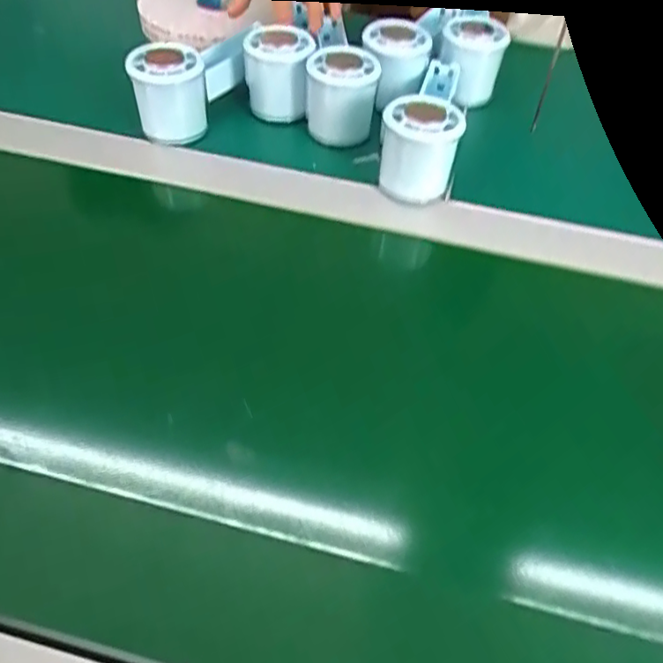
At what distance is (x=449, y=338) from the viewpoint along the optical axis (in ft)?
2.316

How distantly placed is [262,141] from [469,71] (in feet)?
0.625

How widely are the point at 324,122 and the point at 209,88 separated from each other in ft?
0.327

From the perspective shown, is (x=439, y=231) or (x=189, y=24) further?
(x=189, y=24)

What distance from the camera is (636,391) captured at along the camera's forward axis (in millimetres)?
775

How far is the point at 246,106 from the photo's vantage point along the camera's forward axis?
55.2 centimetres

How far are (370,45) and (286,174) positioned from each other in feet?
0.498

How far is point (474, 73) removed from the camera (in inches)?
21.23

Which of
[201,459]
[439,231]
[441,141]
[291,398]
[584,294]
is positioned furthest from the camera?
[201,459]

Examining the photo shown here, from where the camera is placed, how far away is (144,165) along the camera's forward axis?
543mm

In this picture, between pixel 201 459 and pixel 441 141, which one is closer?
pixel 441 141

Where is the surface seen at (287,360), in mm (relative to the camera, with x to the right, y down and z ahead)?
(-60, 39, 841)

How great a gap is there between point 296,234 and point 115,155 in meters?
0.177

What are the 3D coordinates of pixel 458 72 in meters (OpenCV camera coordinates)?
(0.110, -0.223, 0.531)

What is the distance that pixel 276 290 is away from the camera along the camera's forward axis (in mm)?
690

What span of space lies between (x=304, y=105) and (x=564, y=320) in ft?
1.351

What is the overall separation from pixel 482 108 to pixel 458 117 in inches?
5.89

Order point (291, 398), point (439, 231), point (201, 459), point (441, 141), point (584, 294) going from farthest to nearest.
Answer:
point (201, 459)
point (291, 398)
point (584, 294)
point (439, 231)
point (441, 141)

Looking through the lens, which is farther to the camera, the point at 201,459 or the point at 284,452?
the point at 201,459

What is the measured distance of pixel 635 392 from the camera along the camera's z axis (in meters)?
0.775

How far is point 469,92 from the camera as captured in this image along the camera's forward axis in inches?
21.49

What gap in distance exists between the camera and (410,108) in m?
0.435

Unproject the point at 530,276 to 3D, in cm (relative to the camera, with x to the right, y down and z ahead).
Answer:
(22.3, -6.2, 69.1)
